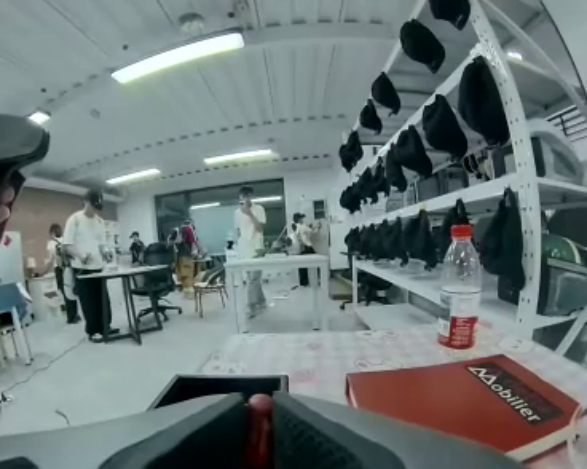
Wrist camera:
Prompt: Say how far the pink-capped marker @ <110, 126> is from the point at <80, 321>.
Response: no pink-capped marker visible

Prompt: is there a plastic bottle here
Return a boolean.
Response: true

